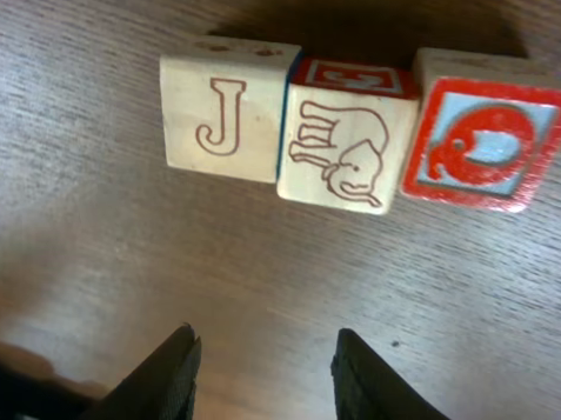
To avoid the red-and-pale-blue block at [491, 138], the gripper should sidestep left.
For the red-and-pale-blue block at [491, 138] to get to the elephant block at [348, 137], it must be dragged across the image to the left.
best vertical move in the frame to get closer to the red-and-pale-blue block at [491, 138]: up
